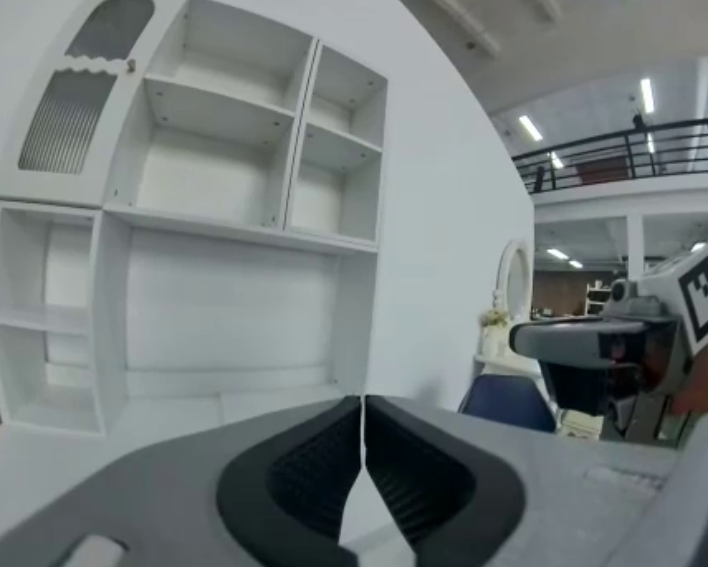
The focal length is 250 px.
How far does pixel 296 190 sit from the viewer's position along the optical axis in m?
0.854

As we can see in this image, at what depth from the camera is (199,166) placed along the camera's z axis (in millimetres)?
681

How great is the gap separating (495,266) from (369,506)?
1.673 metres

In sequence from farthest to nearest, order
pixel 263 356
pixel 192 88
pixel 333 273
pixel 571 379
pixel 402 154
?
1. pixel 402 154
2. pixel 333 273
3. pixel 263 356
4. pixel 192 88
5. pixel 571 379

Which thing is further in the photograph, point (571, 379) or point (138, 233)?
point (138, 233)

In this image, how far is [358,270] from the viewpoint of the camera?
843 millimetres

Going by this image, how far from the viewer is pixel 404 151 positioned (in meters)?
1.097

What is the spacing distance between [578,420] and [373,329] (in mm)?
1560

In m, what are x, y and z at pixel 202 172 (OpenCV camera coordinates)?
(-0.484, -0.347, 0.689)

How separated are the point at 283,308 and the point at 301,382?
0.285 meters

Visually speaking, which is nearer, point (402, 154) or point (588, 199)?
point (402, 154)

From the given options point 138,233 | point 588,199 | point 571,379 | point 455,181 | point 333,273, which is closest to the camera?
point 571,379

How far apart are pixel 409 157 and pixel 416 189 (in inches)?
6.33

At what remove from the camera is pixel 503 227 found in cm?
168.8

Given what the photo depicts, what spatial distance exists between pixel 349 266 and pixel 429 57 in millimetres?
1500

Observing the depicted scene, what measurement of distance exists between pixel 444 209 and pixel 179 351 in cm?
134.1

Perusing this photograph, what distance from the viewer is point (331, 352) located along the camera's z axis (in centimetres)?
95.9

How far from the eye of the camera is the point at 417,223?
1.160 meters

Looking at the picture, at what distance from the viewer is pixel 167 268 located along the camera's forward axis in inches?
26.21

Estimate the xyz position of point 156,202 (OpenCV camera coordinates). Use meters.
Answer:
(-0.601, -0.239, 0.628)

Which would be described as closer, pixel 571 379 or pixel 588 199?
pixel 571 379

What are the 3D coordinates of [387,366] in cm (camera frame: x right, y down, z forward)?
(15.3, 38.0, 110.5)

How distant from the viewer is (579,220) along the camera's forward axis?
3145 mm
